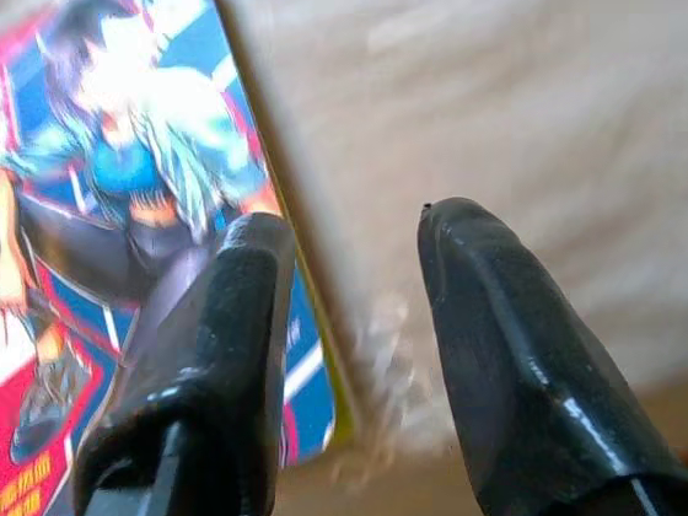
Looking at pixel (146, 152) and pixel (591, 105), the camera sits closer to pixel (591, 105).
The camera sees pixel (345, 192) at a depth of 16.8 cm.
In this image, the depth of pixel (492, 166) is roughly 15.9 cm.
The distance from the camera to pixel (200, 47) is 19.2 cm.
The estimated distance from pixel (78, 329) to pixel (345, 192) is 10.9 cm.
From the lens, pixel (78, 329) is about 17.8 cm away.
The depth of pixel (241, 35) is 19.2 cm.
